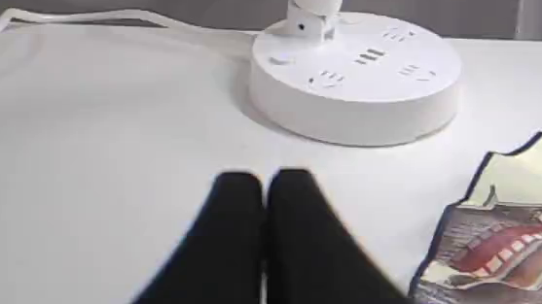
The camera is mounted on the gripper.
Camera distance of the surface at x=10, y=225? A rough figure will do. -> approximately 48 cm
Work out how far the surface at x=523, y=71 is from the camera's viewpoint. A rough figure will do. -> approximately 65 cm
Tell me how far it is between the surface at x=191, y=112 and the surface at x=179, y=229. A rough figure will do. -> approximately 13 cm
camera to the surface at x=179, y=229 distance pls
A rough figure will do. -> approximately 48 cm
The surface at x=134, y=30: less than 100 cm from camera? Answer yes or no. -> yes
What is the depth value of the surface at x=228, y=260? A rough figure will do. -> approximately 9 cm
